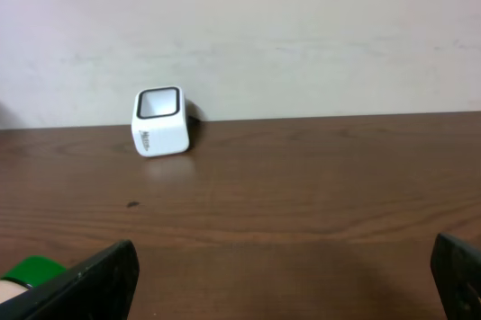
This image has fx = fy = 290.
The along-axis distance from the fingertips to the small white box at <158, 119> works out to 15.0 in.
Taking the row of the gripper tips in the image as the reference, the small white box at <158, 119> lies above it.
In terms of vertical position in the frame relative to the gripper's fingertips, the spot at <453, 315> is further down.
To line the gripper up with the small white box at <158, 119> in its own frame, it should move 7.8 in to the left and 2.7 in down.
